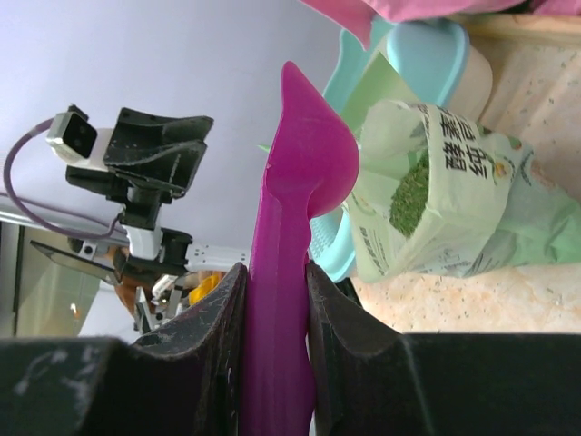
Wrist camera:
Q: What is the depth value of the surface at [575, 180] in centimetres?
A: about 37.9 cm
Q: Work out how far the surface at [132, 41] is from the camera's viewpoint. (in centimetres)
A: about 79.5 cm
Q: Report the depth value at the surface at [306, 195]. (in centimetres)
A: about 15.0 cm
